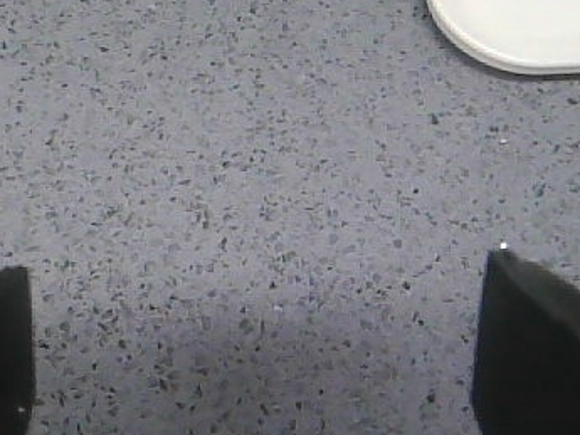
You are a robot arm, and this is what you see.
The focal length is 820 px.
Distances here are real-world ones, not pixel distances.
- how far point (x=242, y=103) from point (x=261, y=79)
Tell me briefly.
- Best guess: 11 mm.
- Estimate the distance between the camera and point (x=406, y=281). Tell me briefly.
- 255 mm.
- Point (x=508, y=131) is how far from the camera? Tell me briefly.
- 279 mm or so.
- What's the straight distance from point (x=328, y=291) over to point (x=527, y=118)? Answer in a sentence.
- It comes to 94 mm.
- How far into the scene is point (x=158, y=49), counting from the camera? Tell me briefly.
- About 276 mm from the camera.
